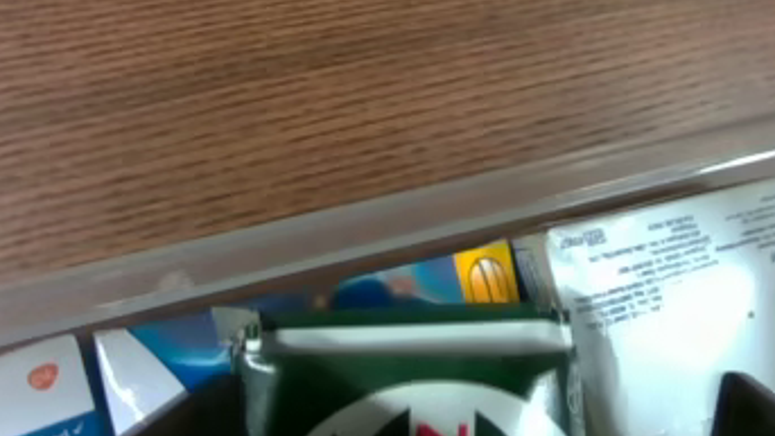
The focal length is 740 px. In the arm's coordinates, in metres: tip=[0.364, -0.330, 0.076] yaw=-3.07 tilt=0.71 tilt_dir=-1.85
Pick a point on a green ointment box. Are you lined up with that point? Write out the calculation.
Green ointment box: pixel (416, 407)
Going straight down, the gripper lands at: (445, 390)
Error right in the image ≈ -0.004 m
Error up in the image ≈ -0.002 m
Image right, in the arm's axes = (cos(yaw), sin(yaw)) = (cos(-3.07), sin(-3.07)) = (-0.997, -0.072)
Image up, in the arm's axes = (-sin(yaw), cos(yaw)) = (0.072, -0.997)
Move = error right × image right + error up × image up = -0.004 × (-0.997, -0.072) + (-0.002) × (0.072, -0.997) = (0.004, 0.002) m
New position = tip + move = (0.364, -0.330) + (0.004, 0.002) = (0.368, -0.328) m
Distance to move = √(0.004² + 0.002²) = 0.004 m
Lined up (within 0.02 m)? 0.004 < 0.02, so yes
